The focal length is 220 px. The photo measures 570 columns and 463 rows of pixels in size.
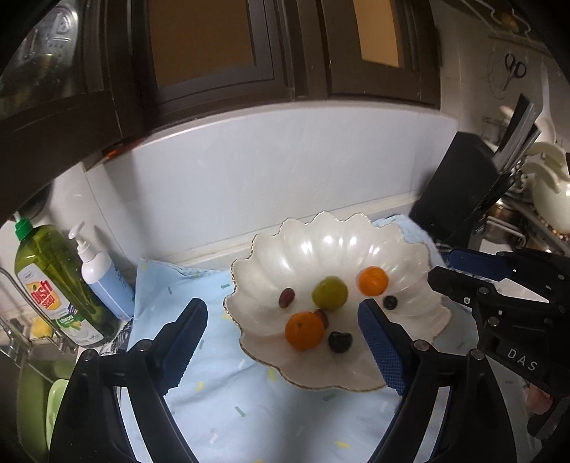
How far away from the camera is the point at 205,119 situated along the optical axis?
0.258 metres

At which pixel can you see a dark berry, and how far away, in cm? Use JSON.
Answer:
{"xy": [340, 342], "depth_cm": 22.4}

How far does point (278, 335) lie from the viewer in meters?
0.251

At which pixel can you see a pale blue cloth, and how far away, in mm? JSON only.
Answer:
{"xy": [221, 402], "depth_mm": 194}

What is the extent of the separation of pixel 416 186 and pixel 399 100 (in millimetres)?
200

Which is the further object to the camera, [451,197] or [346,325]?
[451,197]

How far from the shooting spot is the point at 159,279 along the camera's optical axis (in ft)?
1.044

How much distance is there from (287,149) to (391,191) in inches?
9.68

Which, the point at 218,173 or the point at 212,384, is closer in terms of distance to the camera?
the point at 212,384

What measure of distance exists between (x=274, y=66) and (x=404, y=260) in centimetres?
41.9

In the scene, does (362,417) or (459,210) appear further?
(459,210)

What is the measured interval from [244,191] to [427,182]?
1.384 ft

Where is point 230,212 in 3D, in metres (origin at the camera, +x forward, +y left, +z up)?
(0.327, 0.079, 0.046)

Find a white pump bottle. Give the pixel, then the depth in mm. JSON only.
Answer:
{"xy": [101, 281], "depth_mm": 233}

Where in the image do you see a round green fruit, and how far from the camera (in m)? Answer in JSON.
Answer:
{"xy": [329, 293], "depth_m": 0.259}

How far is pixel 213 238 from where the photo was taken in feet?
1.127

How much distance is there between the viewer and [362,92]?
1.069ft

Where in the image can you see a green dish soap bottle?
[53, 281]

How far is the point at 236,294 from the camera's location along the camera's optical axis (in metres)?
0.255

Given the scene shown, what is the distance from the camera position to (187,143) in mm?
246

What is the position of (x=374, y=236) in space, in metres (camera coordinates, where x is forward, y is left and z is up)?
(0.331, -0.147, 0.009)

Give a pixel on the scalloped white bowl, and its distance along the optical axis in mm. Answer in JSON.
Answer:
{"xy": [320, 242], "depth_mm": 354}

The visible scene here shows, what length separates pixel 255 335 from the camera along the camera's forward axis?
0.749 ft
